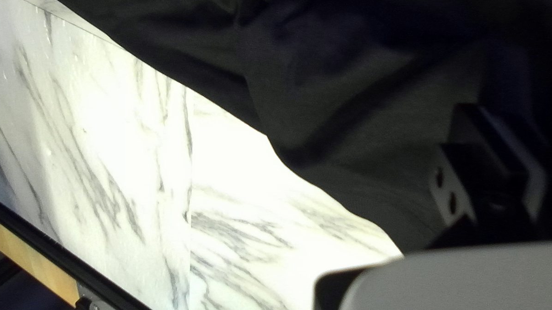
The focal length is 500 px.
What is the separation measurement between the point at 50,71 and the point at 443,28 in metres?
0.304

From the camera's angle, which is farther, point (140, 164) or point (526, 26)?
point (140, 164)

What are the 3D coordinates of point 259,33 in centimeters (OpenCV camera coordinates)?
(-0.7, -5.1, 20.6)

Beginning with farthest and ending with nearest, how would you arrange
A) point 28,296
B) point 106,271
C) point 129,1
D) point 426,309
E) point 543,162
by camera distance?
point 28,296, point 106,271, point 129,1, point 543,162, point 426,309

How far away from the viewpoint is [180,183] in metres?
0.365

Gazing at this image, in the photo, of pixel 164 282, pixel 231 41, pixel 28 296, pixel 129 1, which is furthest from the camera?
pixel 28 296

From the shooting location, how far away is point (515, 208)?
109 millimetres

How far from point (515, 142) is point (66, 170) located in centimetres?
41.3

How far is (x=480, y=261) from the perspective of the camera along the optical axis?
0.249ft

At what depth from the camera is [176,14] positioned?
258 millimetres

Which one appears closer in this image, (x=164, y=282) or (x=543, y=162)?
(x=543, y=162)

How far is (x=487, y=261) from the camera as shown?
0.249ft

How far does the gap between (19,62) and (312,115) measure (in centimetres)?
29.8

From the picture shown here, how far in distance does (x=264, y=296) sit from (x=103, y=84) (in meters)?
0.198

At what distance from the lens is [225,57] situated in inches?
9.79

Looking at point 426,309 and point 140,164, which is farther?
point 140,164

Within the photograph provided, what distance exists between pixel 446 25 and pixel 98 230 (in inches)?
15.85

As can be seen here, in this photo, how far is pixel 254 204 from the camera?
331 millimetres

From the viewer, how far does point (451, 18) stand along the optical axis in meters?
0.185

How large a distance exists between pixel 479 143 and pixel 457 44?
58mm

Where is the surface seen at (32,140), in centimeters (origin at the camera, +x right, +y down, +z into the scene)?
(-22.5, -1.3, 45.9)

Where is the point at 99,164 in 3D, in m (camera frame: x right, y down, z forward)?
(-0.148, 0.008, 0.416)

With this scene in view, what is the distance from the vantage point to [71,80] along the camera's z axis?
36.9cm
